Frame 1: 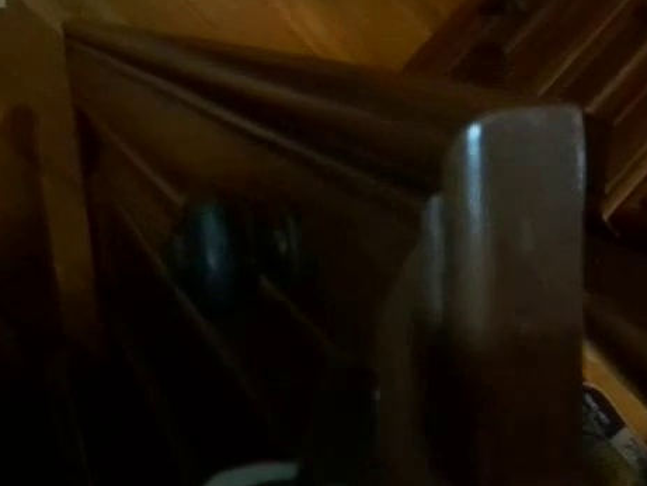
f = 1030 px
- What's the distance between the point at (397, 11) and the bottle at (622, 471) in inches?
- Looks like 23.9 inches.
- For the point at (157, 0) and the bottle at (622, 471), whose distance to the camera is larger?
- The more distant is the point at (157, 0).
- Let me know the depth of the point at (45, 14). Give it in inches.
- I'd estimate 38.8 inches.
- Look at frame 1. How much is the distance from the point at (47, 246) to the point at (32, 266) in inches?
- The distance is about 0.9 inches.
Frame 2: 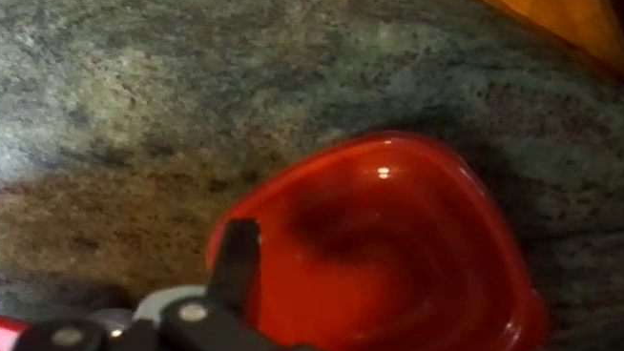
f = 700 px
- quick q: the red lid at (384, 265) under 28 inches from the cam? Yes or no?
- yes
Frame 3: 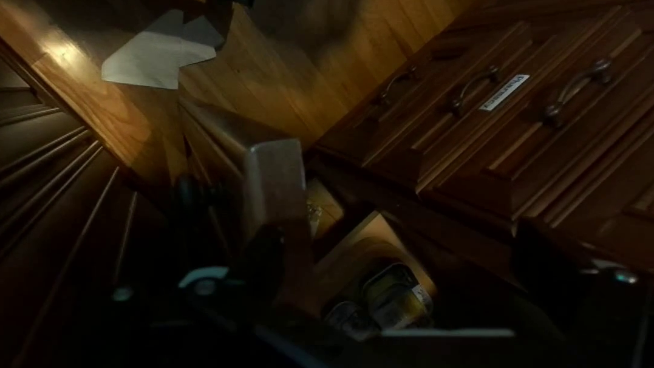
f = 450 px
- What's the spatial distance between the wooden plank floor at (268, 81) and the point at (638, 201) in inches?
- My estimate is 31.6 inches.
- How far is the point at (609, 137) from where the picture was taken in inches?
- The depth is 16.4 inches.
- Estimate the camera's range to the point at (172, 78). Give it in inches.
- 38.0 inches.
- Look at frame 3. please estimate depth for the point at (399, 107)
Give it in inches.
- It's about 31.3 inches away.
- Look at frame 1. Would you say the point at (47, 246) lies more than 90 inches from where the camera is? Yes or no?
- no
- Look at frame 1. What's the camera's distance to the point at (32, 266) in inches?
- Close to 41.0 inches.
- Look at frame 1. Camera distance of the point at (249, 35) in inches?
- The point at (249, 35) sits about 40.5 inches away.
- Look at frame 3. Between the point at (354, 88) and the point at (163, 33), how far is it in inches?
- Just about 17.6 inches.
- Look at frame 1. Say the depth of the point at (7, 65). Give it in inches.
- About 39.0 inches.
